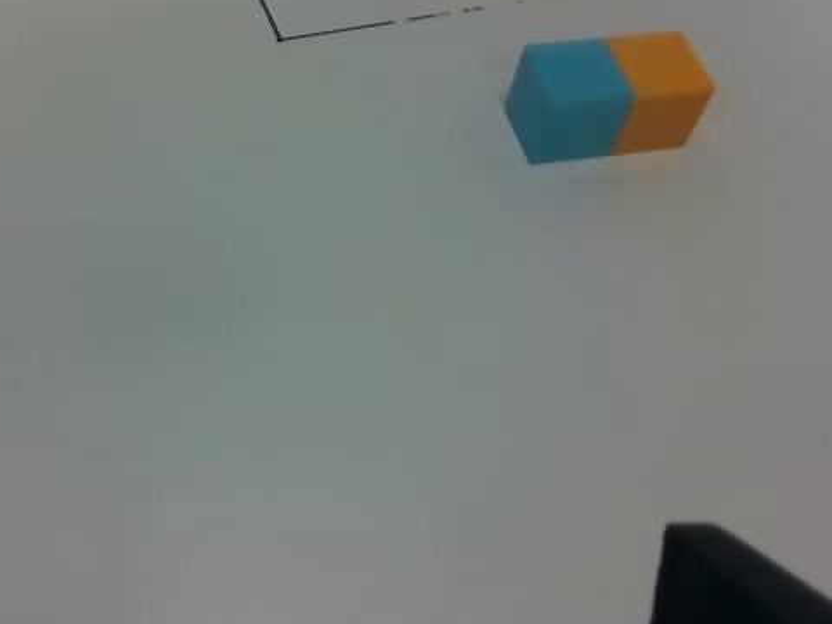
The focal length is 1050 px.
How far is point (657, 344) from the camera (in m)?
0.411
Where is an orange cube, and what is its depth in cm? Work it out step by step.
Position in the image: (671, 85)
Endpoints: (661, 33), (664, 148)
Apparent size = √((664 − 661)² + (148 − 33)²) = 115 px
Actual size ≈ 5.0 cm
Depth = focal length × actual size / apparent size = 1050 × 5.0 / 115 = 45.7 cm
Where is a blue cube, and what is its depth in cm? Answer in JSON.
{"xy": [572, 96], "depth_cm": 44.0}
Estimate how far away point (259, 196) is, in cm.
44.1
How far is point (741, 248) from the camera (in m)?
0.446
